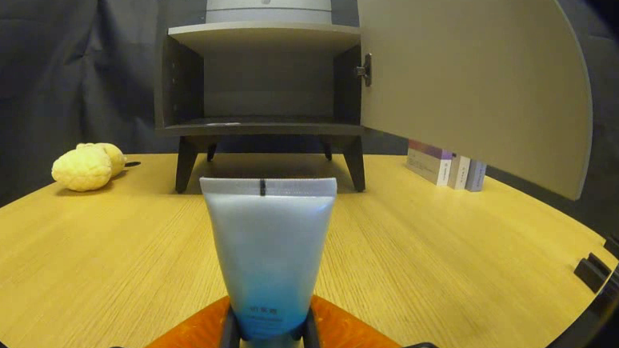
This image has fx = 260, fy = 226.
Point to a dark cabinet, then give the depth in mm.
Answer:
261,39, 434 mm
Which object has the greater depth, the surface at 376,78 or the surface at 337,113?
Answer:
the surface at 337,113
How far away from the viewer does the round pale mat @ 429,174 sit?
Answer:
not found
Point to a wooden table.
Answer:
75,262
